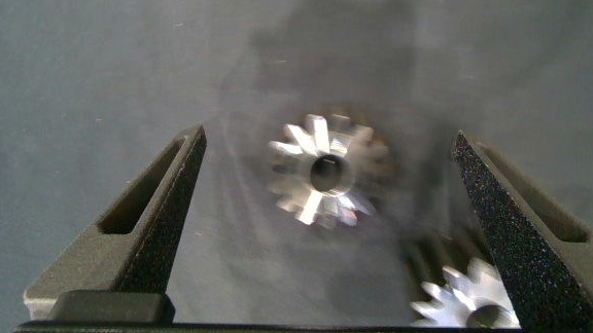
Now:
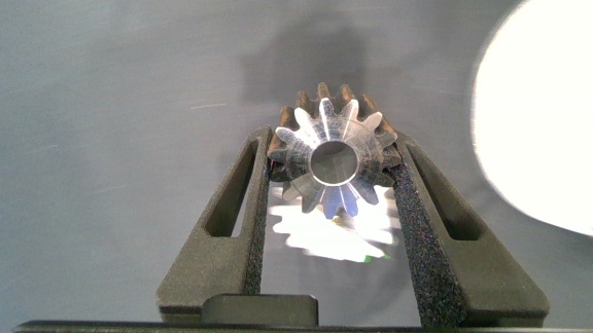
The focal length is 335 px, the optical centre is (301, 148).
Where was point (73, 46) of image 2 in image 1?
[180, 76]
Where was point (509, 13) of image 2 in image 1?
out of view
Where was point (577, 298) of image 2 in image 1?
out of view
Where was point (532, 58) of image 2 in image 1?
out of view
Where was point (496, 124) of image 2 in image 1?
out of view
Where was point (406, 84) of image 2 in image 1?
[562, 164]
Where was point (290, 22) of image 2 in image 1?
[440, 77]
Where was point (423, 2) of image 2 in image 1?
out of view
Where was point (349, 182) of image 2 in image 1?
moved
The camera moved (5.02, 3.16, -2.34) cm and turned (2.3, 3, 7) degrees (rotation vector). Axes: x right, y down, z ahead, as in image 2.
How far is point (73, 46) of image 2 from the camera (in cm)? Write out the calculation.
Same point in image 1: (180, 76)
Lens distortion: small
With the camera's turn undone = (180, 76) rotated by (-2.3, -3, -7) degrees = (153, 105)
Parallax in x = 153 − 73 = 80 px
Pixels from centre = 153 − 301 = -148 px
Depth = (focal length × move right − pixels from centre × move ahead) / parallax = (335 × 5.02 − (-148) × (-2.34)) / 80 = (1681.7 − 346.32) / 80 = 1335.38 / 80 = 16.7 cm
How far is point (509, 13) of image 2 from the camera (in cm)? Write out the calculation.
Same point in image 1: out of view, so can't triangulate
Depth by eye ≈ 15.9 cm
